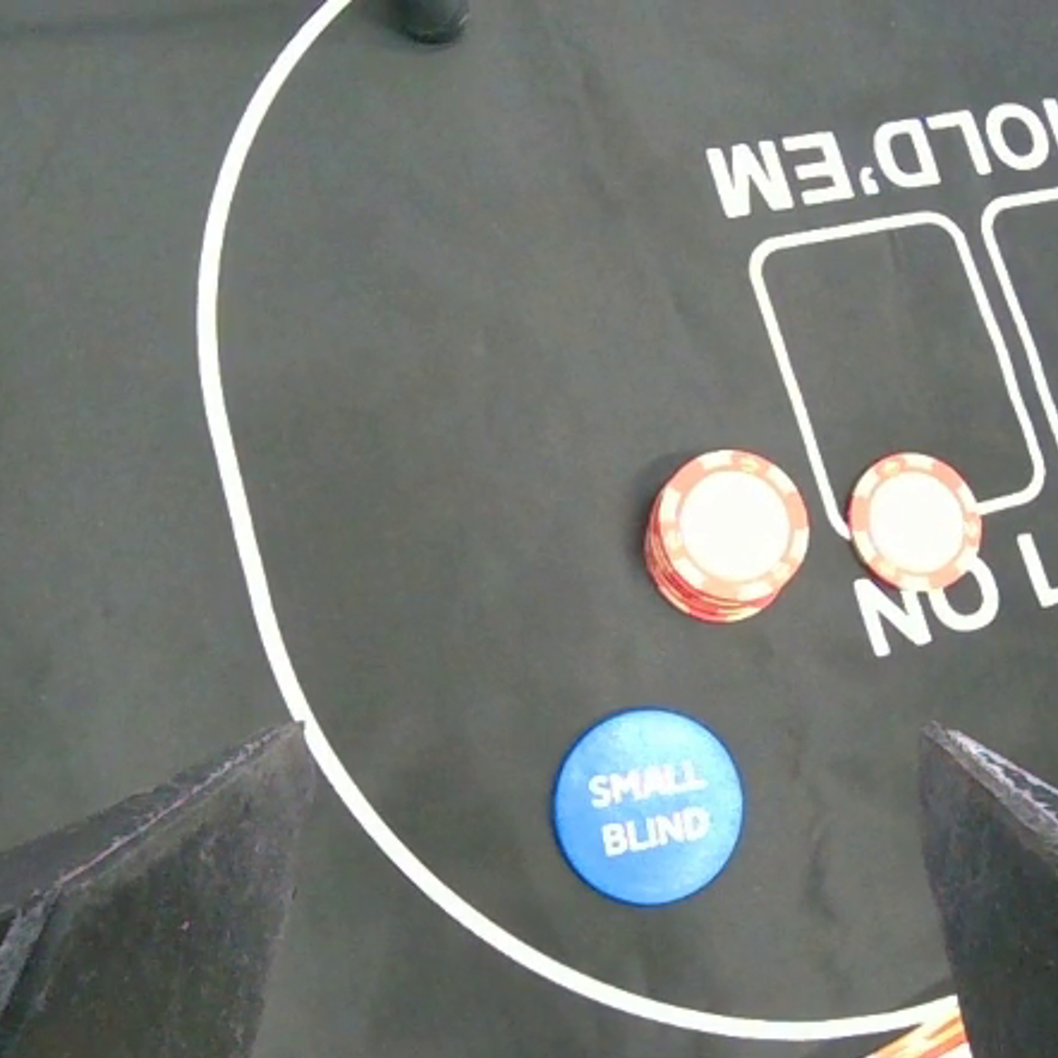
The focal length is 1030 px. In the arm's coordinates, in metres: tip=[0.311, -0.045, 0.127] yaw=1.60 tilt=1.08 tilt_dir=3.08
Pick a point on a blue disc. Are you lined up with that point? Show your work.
Blue disc: pixel (647, 791)
Going straight down, the gripper lands at: (548, 783)
Gap right in the picture: about 0.025 m
Gap up in the picture: about -0.002 m
Picture right, in the arm's axes = (cos(yaw), sin(yaw)) = (cos(1.60), sin(1.60)) = (-0.029, 1.000)
Picture up, in the arm's axes = (-sin(yaw), cos(yaw)) = (-1.000, -0.029)
Move = gap right * picture right + gap up * picture up = 0.025 * (-0.029, 1.000) + (-0.002) * (-1.000, -0.029) = (0.001, 0.025) m
New position = tip + move = (0.311, -0.045) + (0.001, 0.025) = (0.312, -0.020) m
Distance to move = sqrt(0.001^2 + 0.025^2) = 0.025 m
Lined up (within 0.02 m)? 0.025 >= 0.02, so no
